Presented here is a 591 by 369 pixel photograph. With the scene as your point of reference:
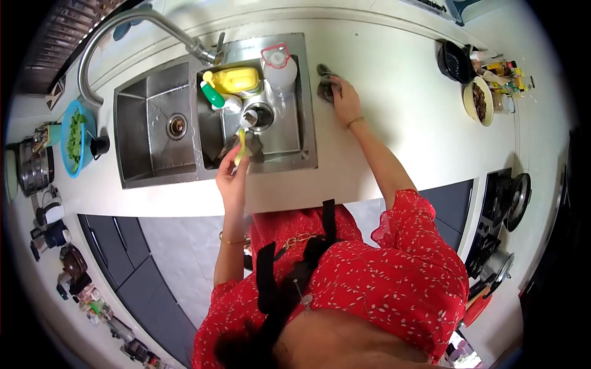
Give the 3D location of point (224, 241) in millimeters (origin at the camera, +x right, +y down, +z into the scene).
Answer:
(-144, 142, 359)

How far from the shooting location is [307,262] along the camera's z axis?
0.244 metres

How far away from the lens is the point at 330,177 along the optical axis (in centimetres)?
53.6

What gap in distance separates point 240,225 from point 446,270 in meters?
0.364

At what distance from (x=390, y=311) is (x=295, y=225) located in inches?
16.09

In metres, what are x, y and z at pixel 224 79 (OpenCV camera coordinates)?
(-0.205, -0.276, 0.480)

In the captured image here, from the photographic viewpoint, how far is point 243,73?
455mm

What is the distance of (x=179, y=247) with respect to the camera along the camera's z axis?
1361mm

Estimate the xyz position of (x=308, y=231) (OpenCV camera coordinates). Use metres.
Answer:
(0.036, 0.148, 0.465)

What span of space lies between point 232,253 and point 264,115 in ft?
1.607

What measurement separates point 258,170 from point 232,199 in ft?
1.186

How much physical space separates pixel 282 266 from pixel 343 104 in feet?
1.210

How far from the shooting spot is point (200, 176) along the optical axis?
0.526m

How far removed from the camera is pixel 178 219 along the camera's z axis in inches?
51.44

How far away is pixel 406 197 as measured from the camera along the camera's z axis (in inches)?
10.82

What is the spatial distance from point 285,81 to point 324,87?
11.2 cm

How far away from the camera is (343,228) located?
0.485 metres

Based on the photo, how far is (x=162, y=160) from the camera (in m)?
0.700
